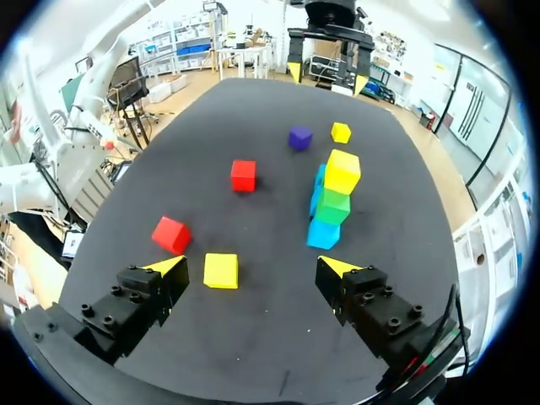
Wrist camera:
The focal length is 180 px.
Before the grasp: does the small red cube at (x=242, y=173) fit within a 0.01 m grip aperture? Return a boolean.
False

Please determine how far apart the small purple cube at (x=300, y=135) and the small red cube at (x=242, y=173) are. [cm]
13.3 cm

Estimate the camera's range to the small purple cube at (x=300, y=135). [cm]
28.7 cm

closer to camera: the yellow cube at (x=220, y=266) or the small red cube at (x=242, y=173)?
The yellow cube

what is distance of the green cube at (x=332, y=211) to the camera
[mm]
167 mm

